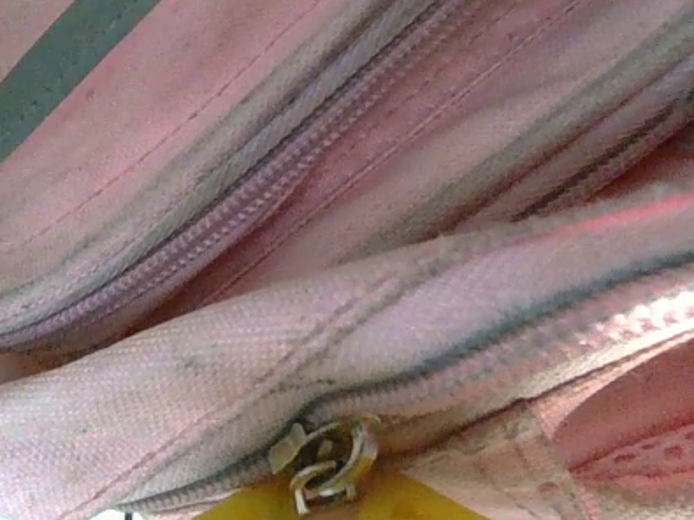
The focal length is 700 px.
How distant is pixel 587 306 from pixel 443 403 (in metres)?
0.020

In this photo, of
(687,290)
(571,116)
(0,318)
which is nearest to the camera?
(687,290)

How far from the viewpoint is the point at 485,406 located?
8.4cm

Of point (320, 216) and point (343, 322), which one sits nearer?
point (343, 322)

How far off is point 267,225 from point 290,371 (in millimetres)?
41

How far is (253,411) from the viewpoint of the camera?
0.259 feet

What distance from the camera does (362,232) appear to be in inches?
3.96

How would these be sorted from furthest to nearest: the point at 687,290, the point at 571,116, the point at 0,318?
the point at 0,318 → the point at 571,116 → the point at 687,290

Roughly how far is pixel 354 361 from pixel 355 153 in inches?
1.58

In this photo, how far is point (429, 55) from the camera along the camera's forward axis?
0.104 metres

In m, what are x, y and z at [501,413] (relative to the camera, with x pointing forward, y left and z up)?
(0.087, -0.019, -0.019)

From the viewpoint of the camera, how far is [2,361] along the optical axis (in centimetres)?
12.2

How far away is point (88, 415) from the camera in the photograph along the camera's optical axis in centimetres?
8.3

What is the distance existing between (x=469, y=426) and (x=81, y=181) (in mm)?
80

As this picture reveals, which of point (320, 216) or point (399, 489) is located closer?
point (399, 489)

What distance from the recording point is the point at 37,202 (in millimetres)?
125

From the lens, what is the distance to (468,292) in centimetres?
7.2

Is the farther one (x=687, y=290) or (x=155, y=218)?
(x=155, y=218)

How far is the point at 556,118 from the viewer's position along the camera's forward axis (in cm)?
9.2

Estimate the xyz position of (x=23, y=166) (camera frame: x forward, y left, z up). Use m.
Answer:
(0.130, 0.062, 0.018)

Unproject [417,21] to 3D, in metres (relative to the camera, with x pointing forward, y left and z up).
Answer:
(0.106, -0.011, 0.036)

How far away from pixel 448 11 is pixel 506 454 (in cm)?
6.5
